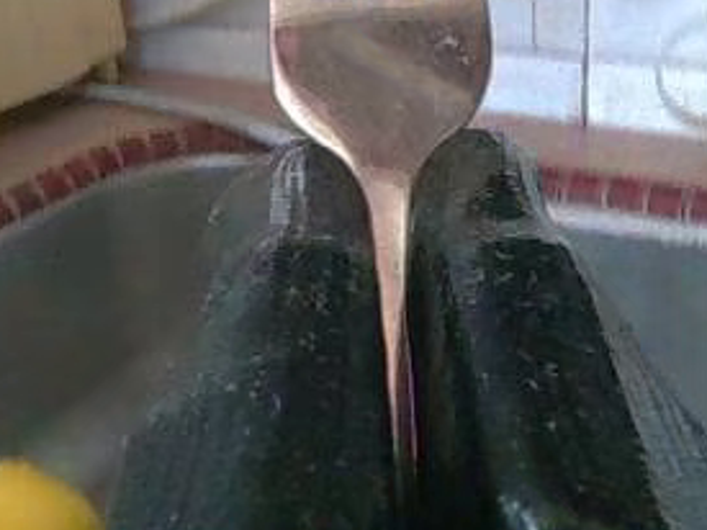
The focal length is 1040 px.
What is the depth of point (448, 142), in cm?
10.6
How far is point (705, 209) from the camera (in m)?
0.45
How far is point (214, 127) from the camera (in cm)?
60.4
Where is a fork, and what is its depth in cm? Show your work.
Pixel: (376, 55)
Edges: (273, 82), (487, 82)
Apparent size = 487 - 273 = 214 px
Physical size ≈ 2.2 cm
Distance from the camera = focal length * physical size / apparent size = 1040 * 2.2 / 214 = 10.7 cm
